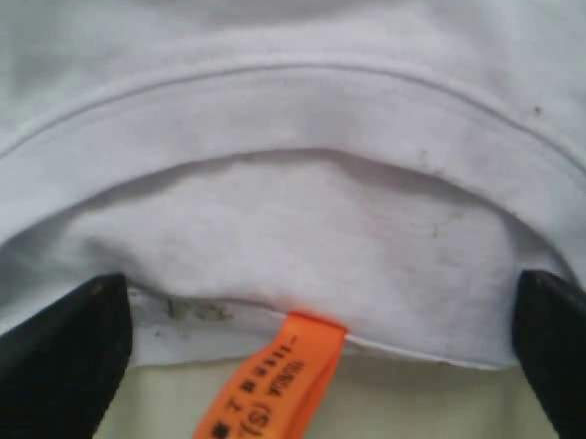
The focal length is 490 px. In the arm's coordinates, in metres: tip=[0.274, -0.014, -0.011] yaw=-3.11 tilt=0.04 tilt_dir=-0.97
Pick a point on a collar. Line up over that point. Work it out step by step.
Collar: at (320, 228)
Going straight down, the gripper lands at: (325, 308)
Gap right in the image ≈ -0.001 m
Gap up in the image ≈ 0.021 m
Image right, in the arm's axes = (cos(yaw), sin(yaw)) = (cos(-3.11), sin(-3.11)) = (-1.000, -0.032)
Image up, in the arm's axes = (-sin(yaw), cos(yaw)) = (0.032, -1.000)
Move = gap right · image right + gap up · image up = -0.001 · (-1.000, -0.032) + 0.021 · (0.032, -1.000) = (0.002, -0.021) m
Target = tip + move = (0.274, -0.014) + (0.002, -0.021) = (0.276, -0.035) m
Length of the move = √(0.002² + (-0.021)²) = 0.021 m
Already lined up (within 0.02 m)? 0.021 ≥ 0.02, so no
